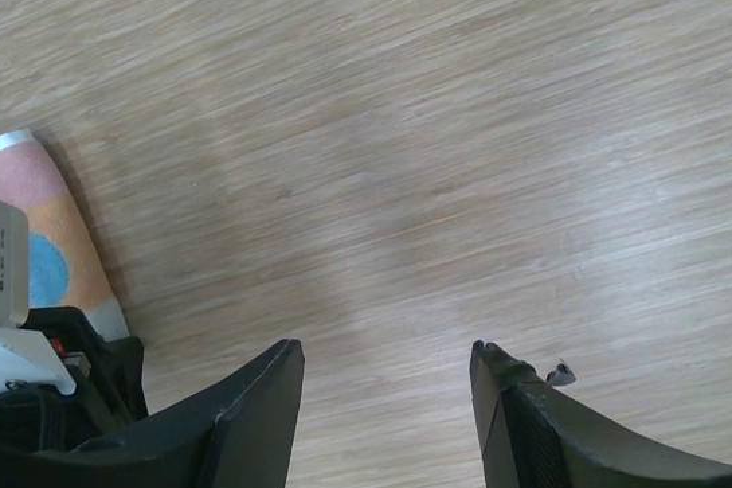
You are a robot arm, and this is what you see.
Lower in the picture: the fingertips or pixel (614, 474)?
pixel (614, 474)
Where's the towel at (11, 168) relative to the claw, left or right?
left
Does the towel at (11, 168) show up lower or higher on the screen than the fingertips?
higher
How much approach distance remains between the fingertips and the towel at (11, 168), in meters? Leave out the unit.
0.158
